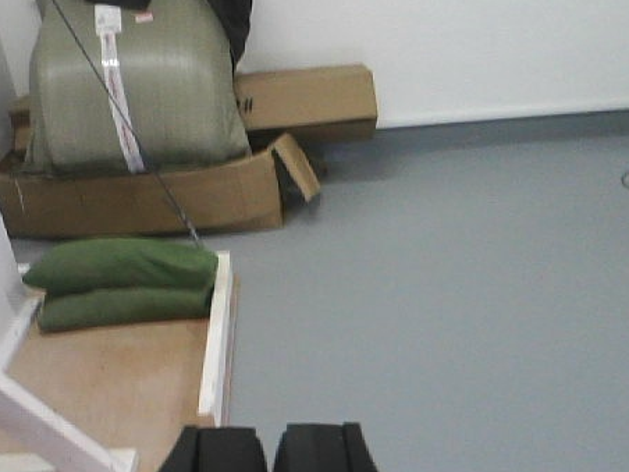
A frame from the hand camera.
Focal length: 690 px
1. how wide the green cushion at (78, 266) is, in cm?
12.4 centimeters
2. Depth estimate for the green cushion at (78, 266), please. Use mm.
1722 millimeters
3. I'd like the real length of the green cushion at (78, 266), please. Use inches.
18.2 inches
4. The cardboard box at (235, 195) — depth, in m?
2.114 meters
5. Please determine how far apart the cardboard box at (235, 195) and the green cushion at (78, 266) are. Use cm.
59.1 centimeters
